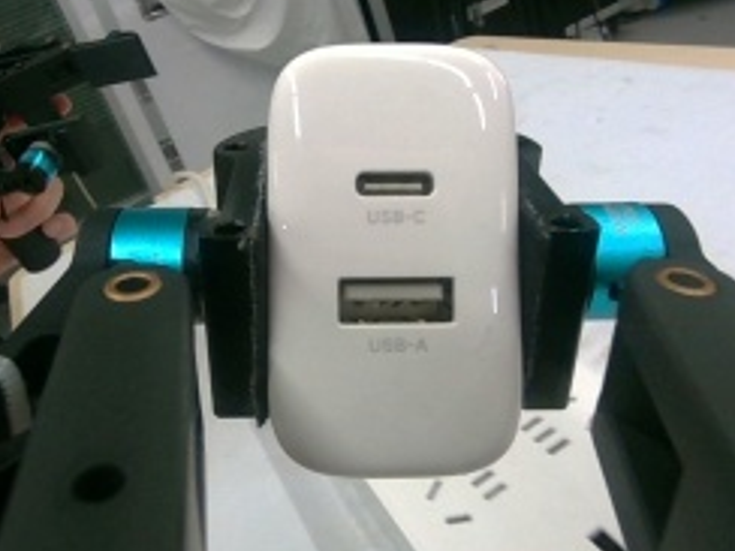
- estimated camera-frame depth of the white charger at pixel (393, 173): 94 millimeters.
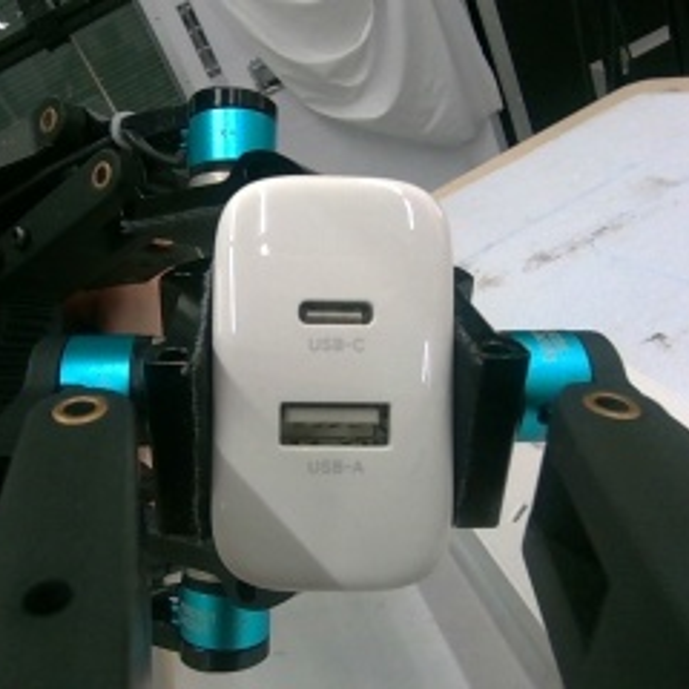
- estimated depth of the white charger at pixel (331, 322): 90 millimeters.
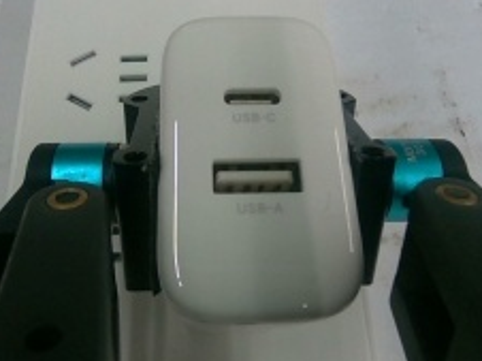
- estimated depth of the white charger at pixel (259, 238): 77 millimeters.
